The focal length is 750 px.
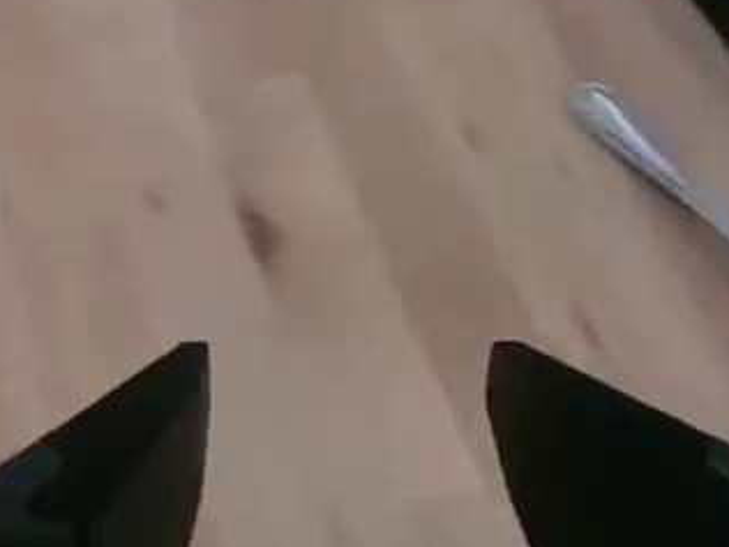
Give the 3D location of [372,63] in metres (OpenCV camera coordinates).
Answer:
(0.003, -0.090, 0.320)

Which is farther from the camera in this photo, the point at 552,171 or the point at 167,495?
the point at 552,171

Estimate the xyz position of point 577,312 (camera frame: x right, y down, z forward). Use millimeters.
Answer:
(76, 14, 281)

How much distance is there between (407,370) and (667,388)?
0.09 metres

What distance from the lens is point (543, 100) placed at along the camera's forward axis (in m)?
0.32

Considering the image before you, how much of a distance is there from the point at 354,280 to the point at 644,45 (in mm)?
173

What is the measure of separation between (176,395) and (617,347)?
223 millimetres

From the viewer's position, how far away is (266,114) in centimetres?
30.4

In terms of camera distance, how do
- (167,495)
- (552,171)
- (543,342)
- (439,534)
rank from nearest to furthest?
(167,495)
(439,534)
(543,342)
(552,171)

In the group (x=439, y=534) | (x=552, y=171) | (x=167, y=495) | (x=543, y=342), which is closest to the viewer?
(x=167, y=495)

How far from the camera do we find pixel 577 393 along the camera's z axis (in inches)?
3.53

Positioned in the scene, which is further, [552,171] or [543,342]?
[552,171]

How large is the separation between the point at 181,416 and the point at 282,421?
6.78 inches

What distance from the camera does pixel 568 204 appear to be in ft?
0.98

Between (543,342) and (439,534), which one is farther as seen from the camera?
(543,342)

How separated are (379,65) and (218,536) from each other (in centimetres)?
19.9

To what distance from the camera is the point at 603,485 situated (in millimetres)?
80

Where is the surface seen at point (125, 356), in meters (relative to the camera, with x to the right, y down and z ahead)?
(-0.084, 0.029, 0.255)

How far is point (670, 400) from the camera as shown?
10.65 inches

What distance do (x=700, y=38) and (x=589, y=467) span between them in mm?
314

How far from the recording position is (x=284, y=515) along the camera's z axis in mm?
240

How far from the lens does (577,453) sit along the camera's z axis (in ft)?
0.28

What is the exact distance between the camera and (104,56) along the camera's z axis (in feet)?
1.01
